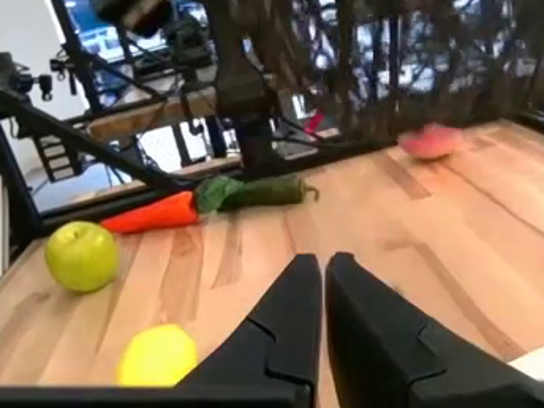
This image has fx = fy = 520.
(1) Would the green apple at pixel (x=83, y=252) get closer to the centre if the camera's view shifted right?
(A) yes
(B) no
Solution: B
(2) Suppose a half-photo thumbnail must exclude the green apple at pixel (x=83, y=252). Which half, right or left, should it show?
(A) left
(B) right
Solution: B
